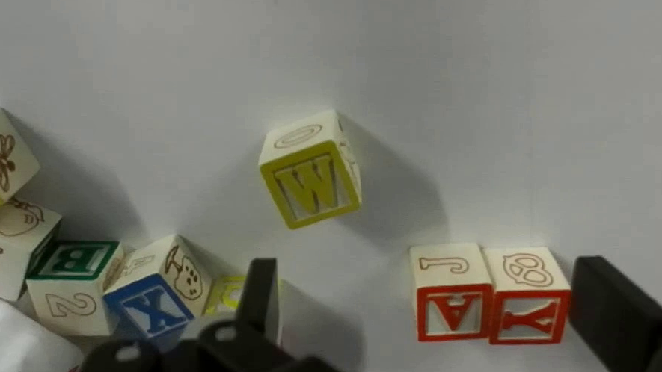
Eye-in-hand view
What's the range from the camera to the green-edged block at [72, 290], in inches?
8.7 inches.
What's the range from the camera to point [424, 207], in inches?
9.2 inches.
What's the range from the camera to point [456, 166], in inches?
8.9 inches.
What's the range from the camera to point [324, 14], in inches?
7.8 inches.
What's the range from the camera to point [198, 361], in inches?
4.4 inches.
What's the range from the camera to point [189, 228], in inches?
9.5 inches.
